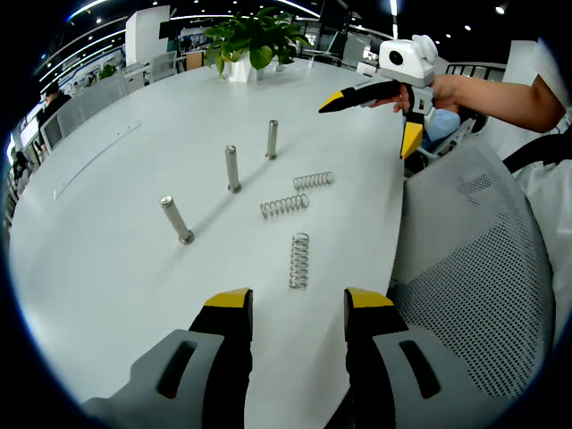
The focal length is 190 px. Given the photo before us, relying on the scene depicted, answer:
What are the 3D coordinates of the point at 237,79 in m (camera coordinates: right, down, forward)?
(-0.206, -0.467, 0.547)

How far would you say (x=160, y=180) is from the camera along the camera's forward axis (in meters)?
0.21

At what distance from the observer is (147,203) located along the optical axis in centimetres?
18.5

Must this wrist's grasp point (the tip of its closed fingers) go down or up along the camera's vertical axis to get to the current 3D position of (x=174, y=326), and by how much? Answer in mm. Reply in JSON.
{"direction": "down", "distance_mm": 42}

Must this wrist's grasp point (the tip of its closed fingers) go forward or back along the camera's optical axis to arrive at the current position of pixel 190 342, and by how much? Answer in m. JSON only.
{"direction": "back", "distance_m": 0.062}

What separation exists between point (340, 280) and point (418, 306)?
94mm

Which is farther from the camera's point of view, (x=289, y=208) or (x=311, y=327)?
(x=289, y=208)

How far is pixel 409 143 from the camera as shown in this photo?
171 mm

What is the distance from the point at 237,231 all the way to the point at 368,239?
14.2 cm

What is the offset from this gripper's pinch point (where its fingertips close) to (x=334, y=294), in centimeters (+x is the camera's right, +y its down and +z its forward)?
(3.3, 1.9, 4.1)

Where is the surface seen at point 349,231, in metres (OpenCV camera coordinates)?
(0.062, 0.025, 0.203)

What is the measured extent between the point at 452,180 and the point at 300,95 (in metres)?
0.47

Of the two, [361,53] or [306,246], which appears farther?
[361,53]

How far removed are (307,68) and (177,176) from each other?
3.659 feet

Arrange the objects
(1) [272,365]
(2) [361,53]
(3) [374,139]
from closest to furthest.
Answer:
1. (1) [272,365]
2. (3) [374,139]
3. (2) [361,53]

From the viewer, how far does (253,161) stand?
0.842 ft

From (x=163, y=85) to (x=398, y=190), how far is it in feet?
3.16

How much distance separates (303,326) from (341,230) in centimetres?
11.0

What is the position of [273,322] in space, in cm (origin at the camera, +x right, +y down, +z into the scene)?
(-1.6, 9.3, 13.4)

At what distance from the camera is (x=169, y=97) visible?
431 millimetres

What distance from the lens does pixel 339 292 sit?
0.16 m

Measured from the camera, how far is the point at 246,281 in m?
0.15

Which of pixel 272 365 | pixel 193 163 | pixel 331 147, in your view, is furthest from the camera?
pixel 331 147

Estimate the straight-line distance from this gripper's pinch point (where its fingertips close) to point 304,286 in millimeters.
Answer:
44

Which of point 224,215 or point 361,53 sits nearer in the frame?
point 224,215

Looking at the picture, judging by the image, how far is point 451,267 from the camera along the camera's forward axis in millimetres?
142

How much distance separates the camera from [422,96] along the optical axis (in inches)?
6.57
